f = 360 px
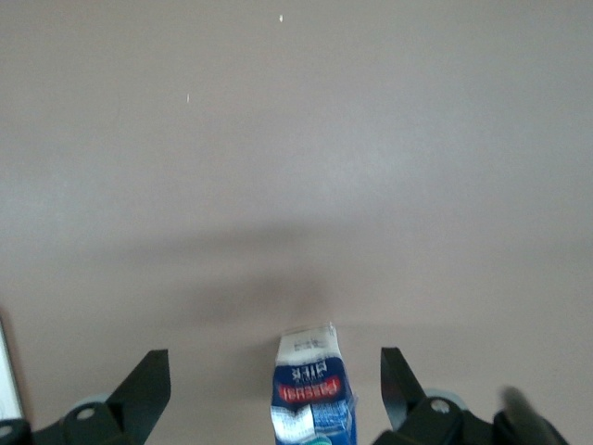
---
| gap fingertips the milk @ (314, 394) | 6.9 in. |
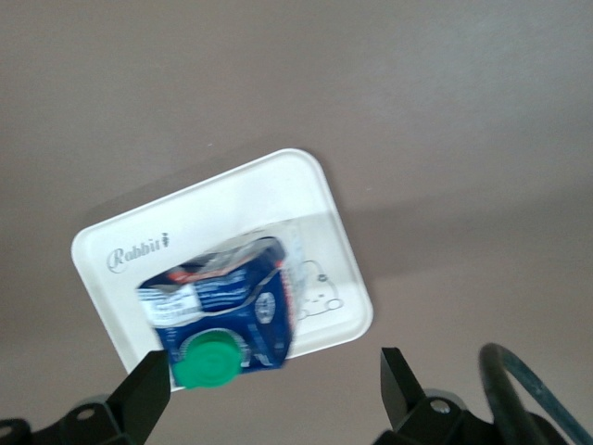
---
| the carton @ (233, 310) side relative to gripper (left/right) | Left. |
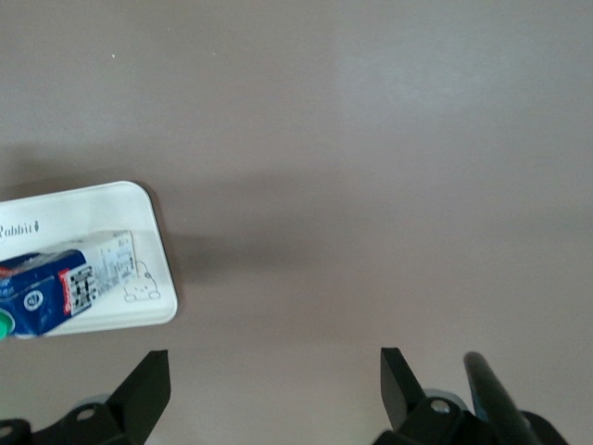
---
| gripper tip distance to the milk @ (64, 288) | 12.9 in. |
